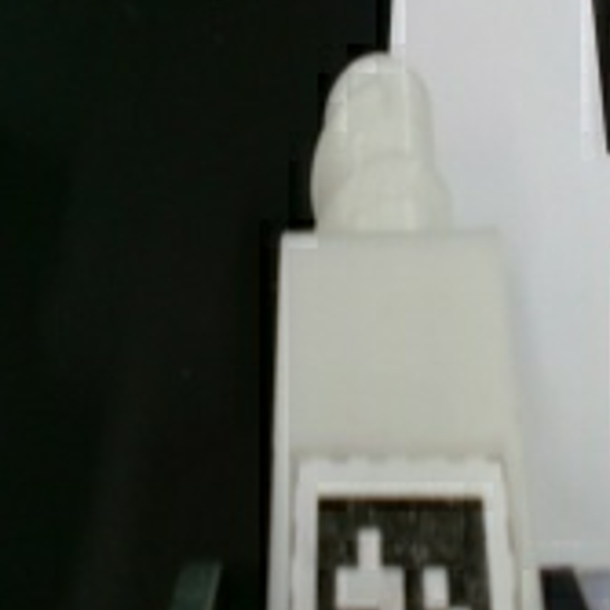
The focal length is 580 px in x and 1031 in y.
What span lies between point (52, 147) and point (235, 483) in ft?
0.182

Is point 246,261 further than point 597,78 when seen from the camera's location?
No

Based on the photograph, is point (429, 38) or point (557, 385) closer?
point (557, 385)

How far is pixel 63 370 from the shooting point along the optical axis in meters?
0.106

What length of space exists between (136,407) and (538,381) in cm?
7.7

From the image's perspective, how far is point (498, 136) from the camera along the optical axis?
132 mm

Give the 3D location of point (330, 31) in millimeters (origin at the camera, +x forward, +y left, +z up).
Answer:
(138, -6, 37)

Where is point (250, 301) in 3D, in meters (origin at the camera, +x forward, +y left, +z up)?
(0.113, 0.011, 0.000)

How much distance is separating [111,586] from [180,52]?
0.223 feet

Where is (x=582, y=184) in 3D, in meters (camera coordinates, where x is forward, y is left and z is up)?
(0.130, -0.064, 0.016)

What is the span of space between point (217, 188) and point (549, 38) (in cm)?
8.8

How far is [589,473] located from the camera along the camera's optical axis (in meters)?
0.107

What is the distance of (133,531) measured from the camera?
0.321 feet

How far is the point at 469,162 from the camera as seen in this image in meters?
0.129

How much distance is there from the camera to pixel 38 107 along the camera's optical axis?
0.124 meters

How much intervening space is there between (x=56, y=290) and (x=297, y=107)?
5.3 centimetres

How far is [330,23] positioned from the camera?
0.456ft

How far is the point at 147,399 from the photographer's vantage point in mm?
105

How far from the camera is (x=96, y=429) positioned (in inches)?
4.05

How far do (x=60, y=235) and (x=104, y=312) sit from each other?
13mm

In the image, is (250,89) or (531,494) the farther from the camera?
(250,89)
